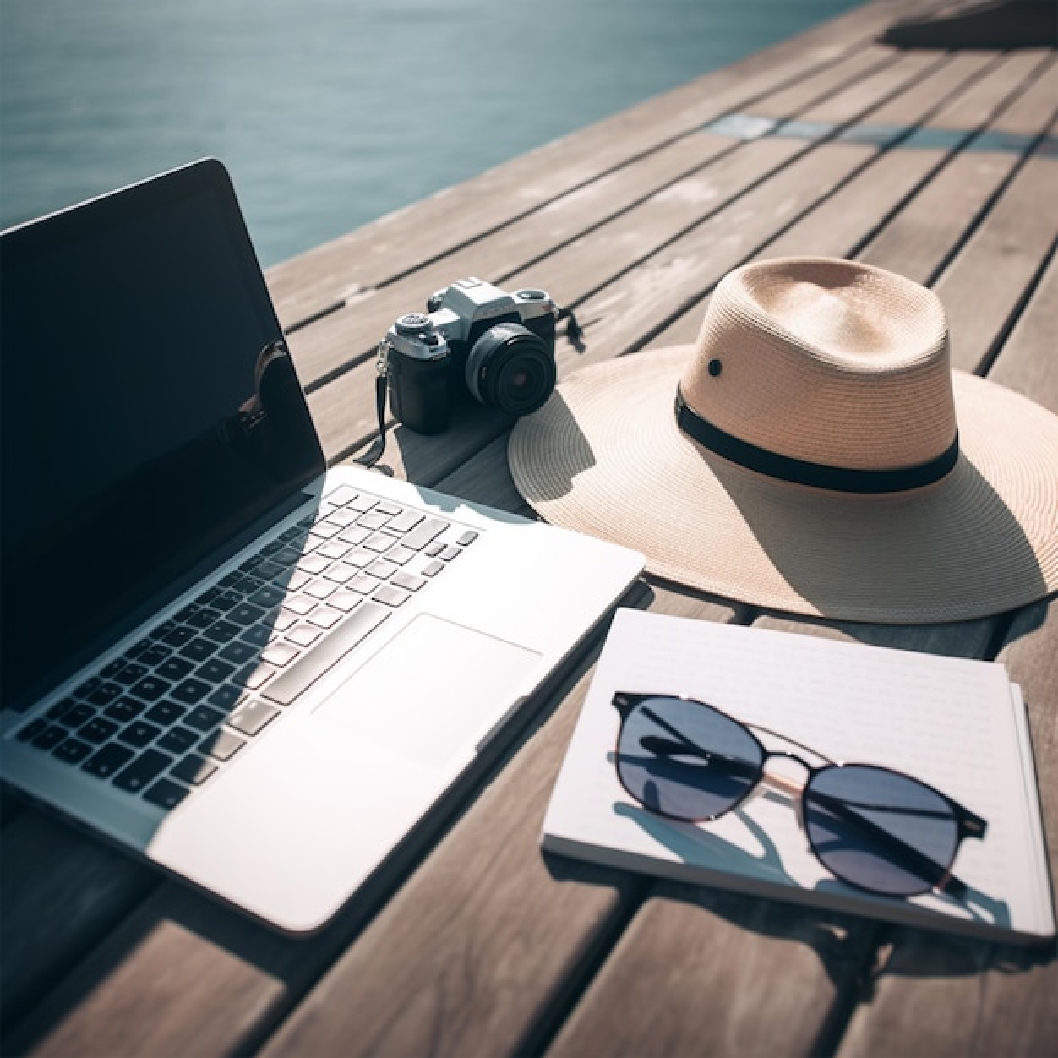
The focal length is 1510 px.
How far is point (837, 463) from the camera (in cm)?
83.8
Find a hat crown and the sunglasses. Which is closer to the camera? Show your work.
Hat crown: pixel (825, 365), depth ~ 81.9 cm
Sunglasses: pixel (828, 805), depth ~ 64.1 cm
Depths: 64.1 < 81.9
Answer: sunglasses
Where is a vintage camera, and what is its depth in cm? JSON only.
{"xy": [470, 354], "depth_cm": 91.3}
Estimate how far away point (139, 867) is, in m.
0.643
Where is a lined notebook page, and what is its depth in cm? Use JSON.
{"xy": [842, 727], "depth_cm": 68.2}
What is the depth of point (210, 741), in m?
0.668
